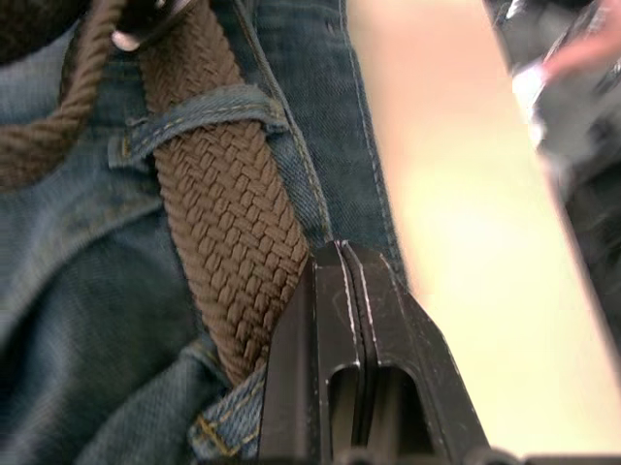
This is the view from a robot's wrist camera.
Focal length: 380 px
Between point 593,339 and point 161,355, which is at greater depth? That's point 593,339.
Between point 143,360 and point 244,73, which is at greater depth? That's point 244,73.
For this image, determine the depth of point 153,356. Roughly 8.5 cm from the viewpoint.
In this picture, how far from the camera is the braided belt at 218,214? It's roughly 8.8 cm from the lens.
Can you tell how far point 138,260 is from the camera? Roughly 9.2 cm from the viewpoint.
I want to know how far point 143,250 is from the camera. It's about 9.4 cm away.
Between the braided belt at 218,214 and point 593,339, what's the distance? Looks like 11.6 cm.
